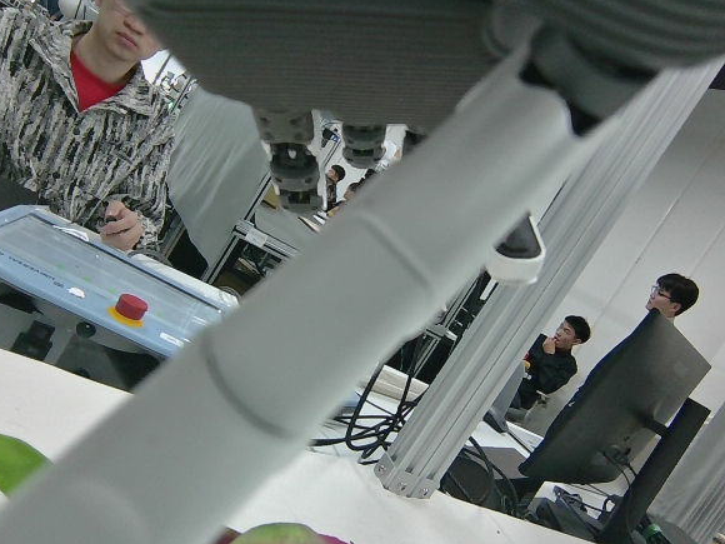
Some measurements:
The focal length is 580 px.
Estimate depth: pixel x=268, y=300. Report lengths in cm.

Roughly 6.6cm.

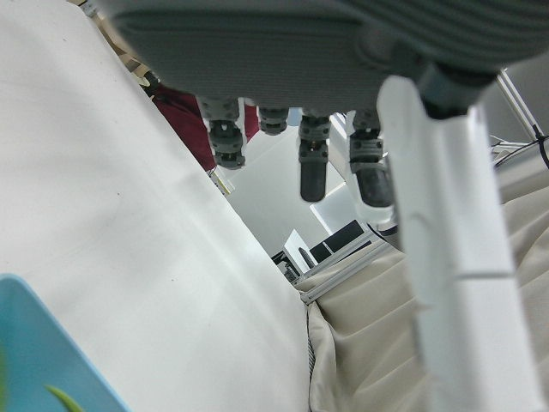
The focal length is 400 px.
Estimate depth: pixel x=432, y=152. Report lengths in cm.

Roughly 8.2cm.

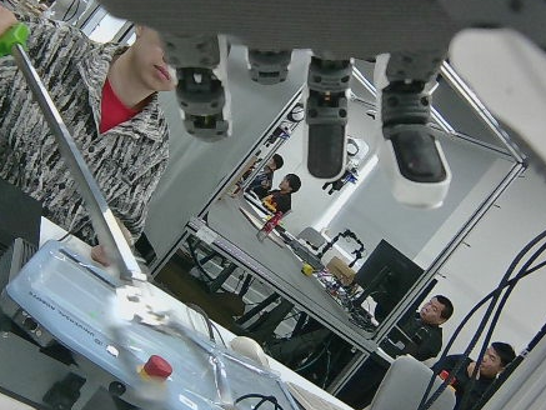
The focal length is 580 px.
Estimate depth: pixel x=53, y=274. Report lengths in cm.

Roughly 70.3cm.

